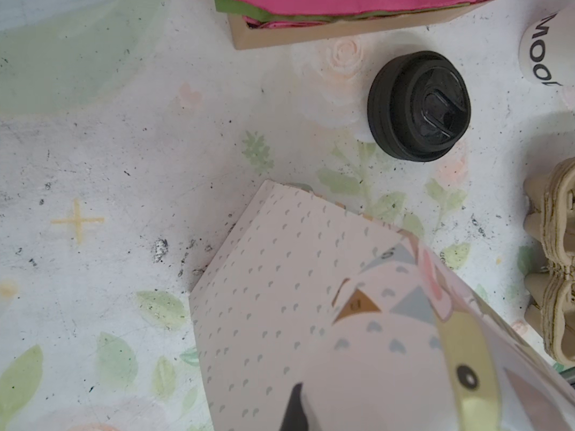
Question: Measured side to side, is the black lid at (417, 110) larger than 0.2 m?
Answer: No

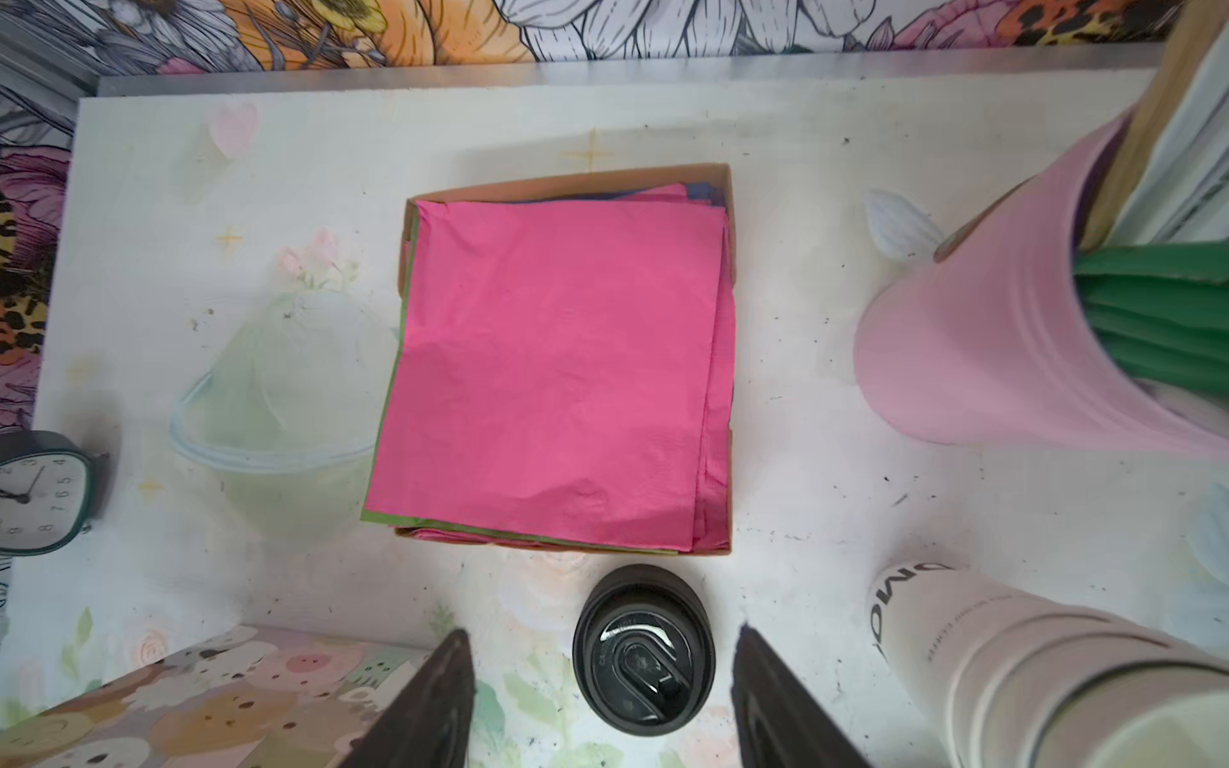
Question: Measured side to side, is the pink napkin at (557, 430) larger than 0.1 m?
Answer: Yes

